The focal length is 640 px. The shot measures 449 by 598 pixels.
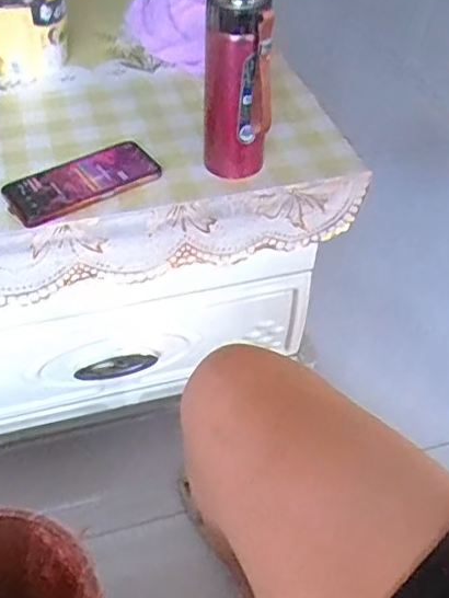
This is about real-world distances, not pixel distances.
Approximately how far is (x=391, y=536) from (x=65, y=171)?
19.54 inches

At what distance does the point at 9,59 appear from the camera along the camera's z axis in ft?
2.787

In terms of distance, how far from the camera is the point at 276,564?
1.430 feet

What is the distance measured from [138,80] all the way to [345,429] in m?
0.569

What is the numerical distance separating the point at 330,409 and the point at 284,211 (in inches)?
12.26

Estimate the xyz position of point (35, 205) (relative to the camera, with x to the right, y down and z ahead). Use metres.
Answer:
(-0.200, -0.099, 0.670)

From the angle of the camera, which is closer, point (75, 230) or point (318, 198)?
point (75, 230)

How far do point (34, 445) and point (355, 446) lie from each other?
650mm

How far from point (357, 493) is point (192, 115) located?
1.683ft

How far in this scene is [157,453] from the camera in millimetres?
1040

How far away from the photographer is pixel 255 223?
745mm

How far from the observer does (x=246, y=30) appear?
610mm

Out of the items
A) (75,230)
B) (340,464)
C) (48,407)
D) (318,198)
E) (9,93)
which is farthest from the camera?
(48,407)

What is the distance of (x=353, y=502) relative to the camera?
17.67 inches

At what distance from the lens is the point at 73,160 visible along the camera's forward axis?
716 millimetres

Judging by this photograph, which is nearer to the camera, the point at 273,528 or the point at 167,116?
the point at 273,528

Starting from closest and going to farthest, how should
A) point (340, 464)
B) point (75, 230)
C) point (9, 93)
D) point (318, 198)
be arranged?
1. point (340, 464)
2. point (75, 230)
3. point (318, 198)
4. point (9, 93)

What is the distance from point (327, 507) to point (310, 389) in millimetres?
98

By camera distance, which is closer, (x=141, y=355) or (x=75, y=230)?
(x=75, y=230)

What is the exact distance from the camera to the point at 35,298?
0.716 m

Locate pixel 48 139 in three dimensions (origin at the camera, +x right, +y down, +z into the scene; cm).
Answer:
(-21.3, -19.3, 76.8)

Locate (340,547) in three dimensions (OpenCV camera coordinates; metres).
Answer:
(0.077, 0.165, 0.425)

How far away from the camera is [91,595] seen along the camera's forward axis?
63.6cm
